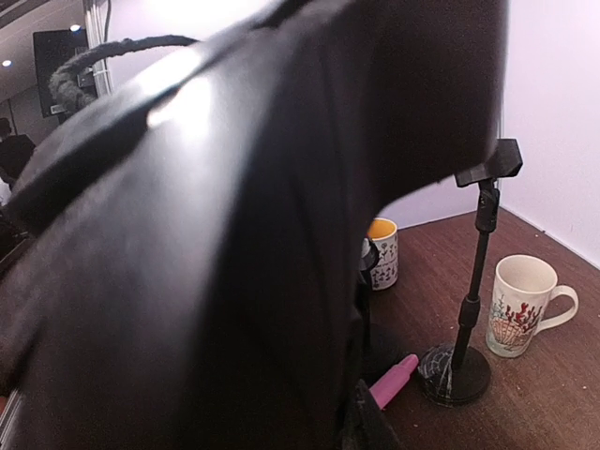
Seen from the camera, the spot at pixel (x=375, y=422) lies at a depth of 65mm.
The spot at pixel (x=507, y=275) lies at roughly 401mm from the camera.
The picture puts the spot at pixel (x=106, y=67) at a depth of 579mm.
